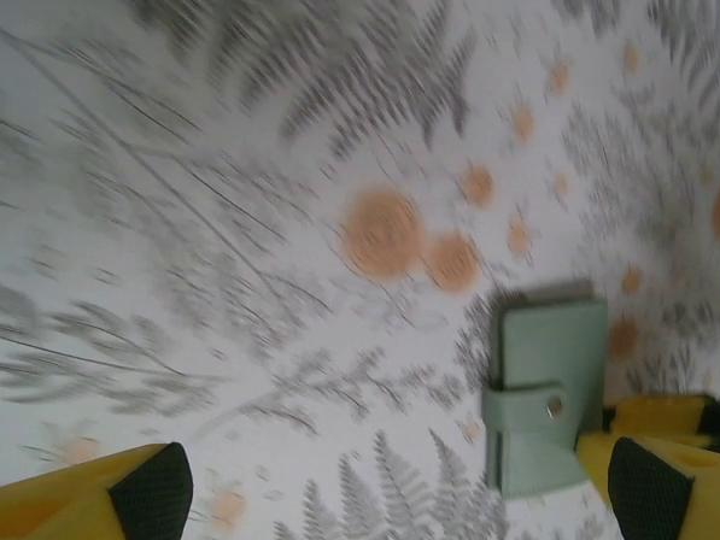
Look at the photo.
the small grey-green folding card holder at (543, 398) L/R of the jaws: right
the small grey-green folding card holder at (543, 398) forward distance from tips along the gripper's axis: 128 mm
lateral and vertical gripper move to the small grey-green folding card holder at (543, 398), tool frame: 78 mm right, then 87 mm down
